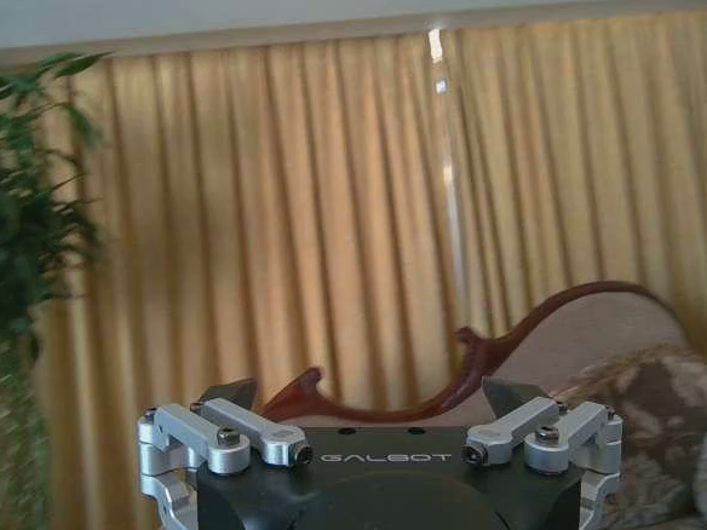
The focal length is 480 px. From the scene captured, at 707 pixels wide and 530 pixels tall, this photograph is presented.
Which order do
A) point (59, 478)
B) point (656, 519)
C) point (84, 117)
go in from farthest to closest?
point (59, 478) → point (84, 117) → point (656, 519)

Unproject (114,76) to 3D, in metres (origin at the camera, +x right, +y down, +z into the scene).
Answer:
(-1.103, -0.868, 2.188)

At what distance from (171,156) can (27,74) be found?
709 millimetres

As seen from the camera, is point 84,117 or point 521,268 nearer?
point 84,117

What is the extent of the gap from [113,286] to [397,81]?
5.296 feet

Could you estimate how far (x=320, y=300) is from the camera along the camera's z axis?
2.18m

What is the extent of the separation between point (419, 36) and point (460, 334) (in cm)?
146.0

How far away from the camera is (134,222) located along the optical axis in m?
2.14

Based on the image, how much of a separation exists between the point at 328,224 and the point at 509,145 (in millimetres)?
954

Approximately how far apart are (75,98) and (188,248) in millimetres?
848

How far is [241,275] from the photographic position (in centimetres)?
217.4

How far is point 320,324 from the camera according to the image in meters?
2.17

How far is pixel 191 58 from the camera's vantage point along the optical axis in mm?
2219

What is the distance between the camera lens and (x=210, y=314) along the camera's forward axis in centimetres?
215.3

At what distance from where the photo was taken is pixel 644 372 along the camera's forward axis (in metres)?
1.42

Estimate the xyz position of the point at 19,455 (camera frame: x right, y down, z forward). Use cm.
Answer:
(-102.3, 58.5, 142.3)

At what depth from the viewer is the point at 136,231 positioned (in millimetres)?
2140

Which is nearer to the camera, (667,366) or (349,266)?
(667,366)

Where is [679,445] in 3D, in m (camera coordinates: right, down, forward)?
(0.931, 0.517, 1.352)

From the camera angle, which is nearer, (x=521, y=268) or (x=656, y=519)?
(x=656, y=519)

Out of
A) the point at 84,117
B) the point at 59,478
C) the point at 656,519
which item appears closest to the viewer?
the point at 656,519

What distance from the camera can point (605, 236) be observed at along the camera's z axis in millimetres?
2318

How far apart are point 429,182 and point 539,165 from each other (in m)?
0.56
